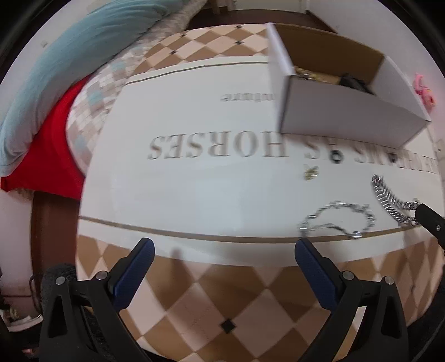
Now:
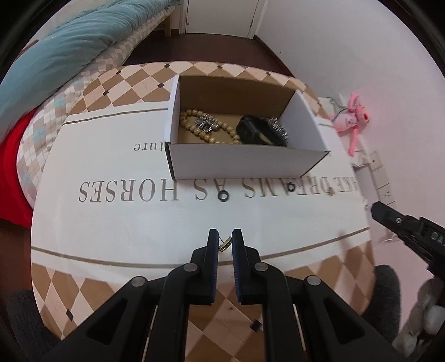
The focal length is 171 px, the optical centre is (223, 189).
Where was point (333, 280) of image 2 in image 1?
[417, 269]
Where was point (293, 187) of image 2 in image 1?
[395, 158]
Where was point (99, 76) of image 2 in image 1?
[161, 41]
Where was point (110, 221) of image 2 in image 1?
[195, 181]
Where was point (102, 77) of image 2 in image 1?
[165, 41]
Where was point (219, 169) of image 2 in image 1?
[335, 124]
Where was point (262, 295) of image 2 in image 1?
on the gripper
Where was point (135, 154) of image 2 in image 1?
[225, 105]
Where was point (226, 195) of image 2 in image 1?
[339, 157]
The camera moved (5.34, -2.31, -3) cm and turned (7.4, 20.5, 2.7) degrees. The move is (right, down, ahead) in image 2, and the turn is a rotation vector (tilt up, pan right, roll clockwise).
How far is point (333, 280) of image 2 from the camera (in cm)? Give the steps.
In image 1: (417, 269)
Lens distortion: too large to triangulate
Depth by eye ≈ 18.1 cm
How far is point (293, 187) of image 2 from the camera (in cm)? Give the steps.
In image 1: (395, 158)
Lens distortion: too large to triangulate
Depth by eye ≈ 22.6 cm
